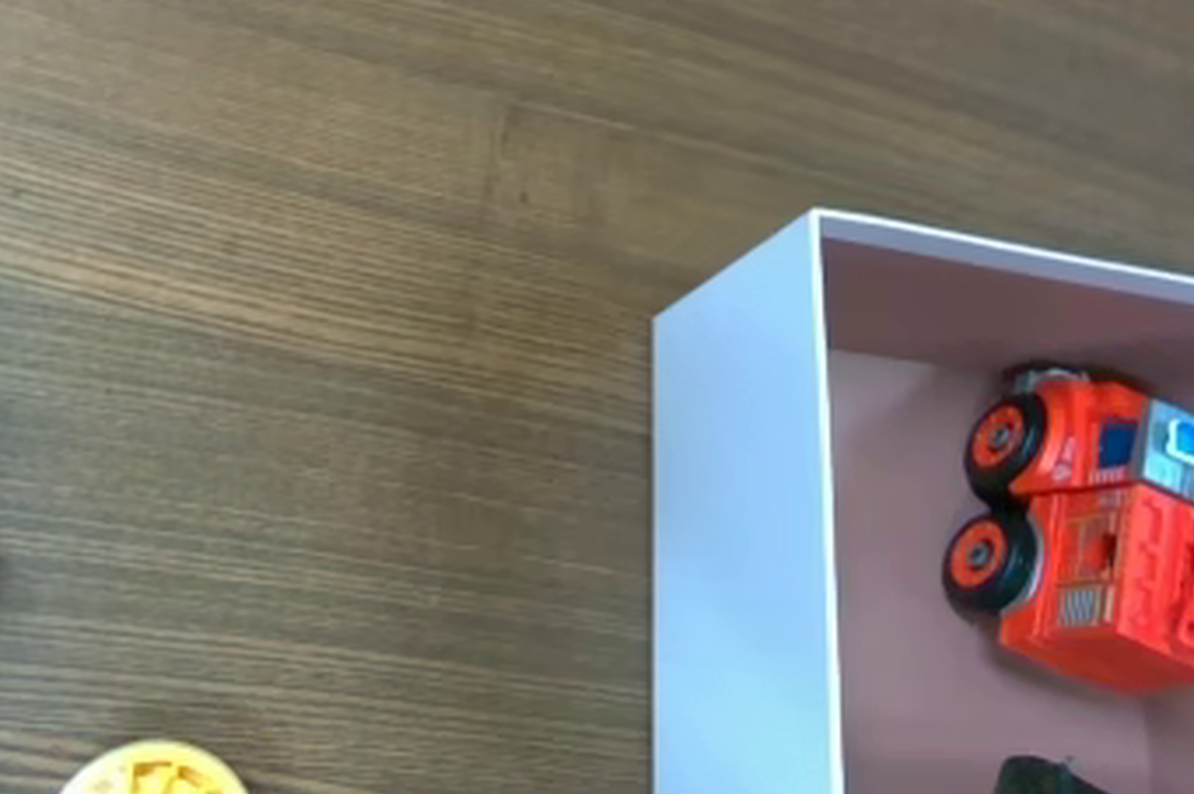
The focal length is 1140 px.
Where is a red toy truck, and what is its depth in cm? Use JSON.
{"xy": [1097, 554], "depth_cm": 34.1}
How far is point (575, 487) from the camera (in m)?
0.351
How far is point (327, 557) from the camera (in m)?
0.325
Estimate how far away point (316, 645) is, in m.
0.318
